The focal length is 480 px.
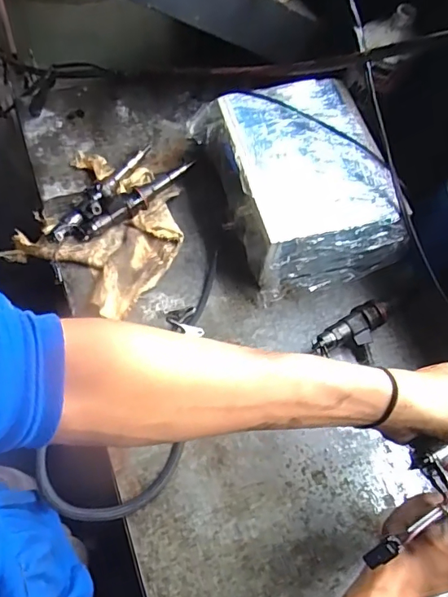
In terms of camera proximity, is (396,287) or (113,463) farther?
(396,287)

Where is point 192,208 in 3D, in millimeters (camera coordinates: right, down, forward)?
(-48, -133, 738)

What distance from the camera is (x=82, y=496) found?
534 millimetres

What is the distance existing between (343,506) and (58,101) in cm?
75.3

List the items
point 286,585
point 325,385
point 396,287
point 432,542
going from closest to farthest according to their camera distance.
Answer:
point 325,385 → point 432,542 → point 286,585 → point 396,287

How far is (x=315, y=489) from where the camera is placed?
56.4 cm

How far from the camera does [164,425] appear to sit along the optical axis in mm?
298

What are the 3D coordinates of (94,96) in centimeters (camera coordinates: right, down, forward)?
(-22.0, -33.9, 83.4)

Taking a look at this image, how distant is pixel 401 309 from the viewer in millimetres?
660

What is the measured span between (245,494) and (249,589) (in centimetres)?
9.9

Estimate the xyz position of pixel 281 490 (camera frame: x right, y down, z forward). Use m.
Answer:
(0.068, 0.228, 0.560)

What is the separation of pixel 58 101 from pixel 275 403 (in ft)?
2.331

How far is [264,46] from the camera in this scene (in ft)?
2.414

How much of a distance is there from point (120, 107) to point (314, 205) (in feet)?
1.326

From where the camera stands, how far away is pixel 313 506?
1.824 feet

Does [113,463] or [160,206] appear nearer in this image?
[113,463]

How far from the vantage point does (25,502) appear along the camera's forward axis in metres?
0.512

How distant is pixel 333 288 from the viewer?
0.692 meters

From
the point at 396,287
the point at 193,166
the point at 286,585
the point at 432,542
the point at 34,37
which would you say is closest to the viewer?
the point at 432,542

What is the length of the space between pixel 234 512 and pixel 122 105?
0.656m

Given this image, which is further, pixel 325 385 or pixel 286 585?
pixel 286 585

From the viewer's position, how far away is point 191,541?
0.528 m

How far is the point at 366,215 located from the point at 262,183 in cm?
13.5
